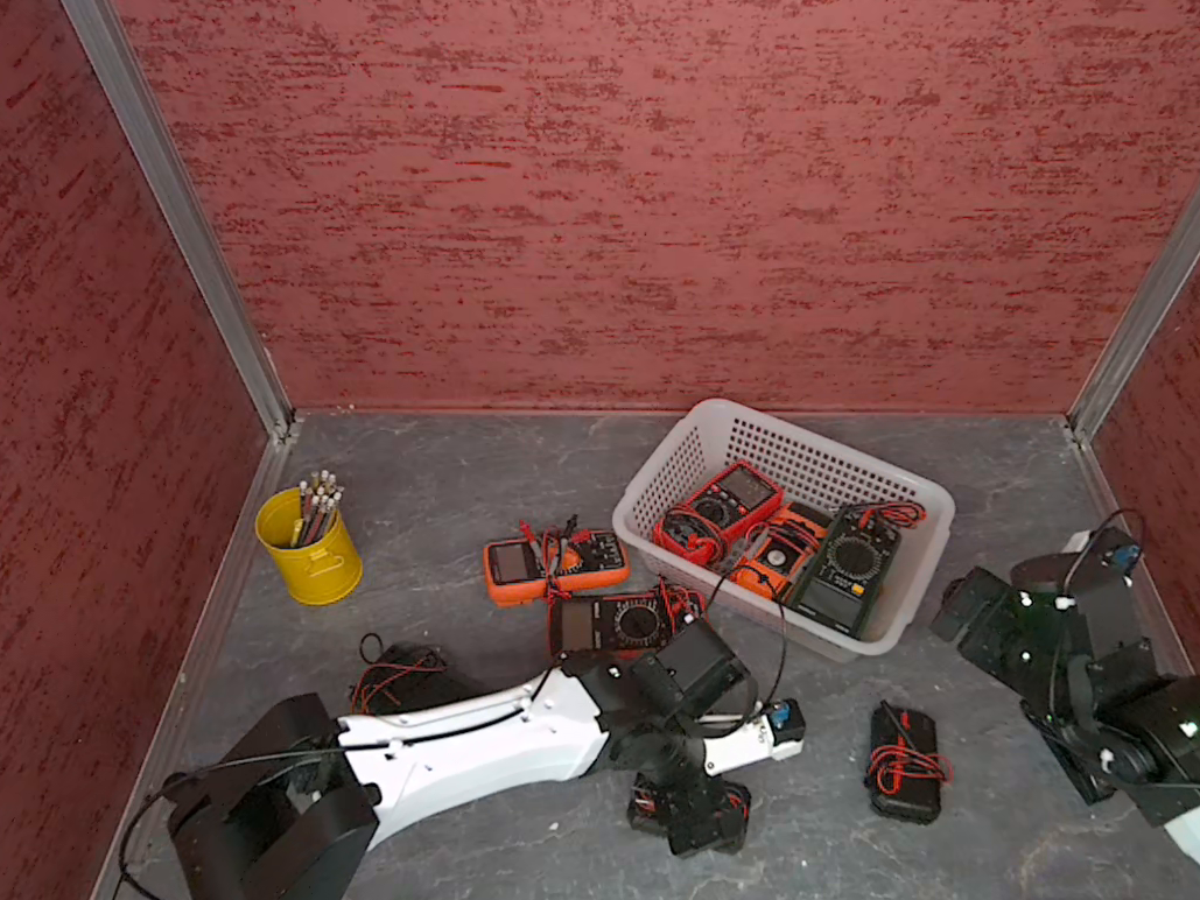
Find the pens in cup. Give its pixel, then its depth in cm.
(321, 492), 91.2 cm
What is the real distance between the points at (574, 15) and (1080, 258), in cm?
68.5
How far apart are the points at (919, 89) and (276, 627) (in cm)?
95.2
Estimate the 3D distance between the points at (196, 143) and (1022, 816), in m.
1.160
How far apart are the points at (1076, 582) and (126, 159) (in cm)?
100.9
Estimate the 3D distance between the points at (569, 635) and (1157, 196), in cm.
86.8
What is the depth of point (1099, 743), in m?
0.507
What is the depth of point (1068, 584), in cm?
53.1
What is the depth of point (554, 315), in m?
1.130
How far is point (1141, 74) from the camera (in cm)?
89.3
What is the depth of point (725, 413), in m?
1.097
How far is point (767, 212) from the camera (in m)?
1.012
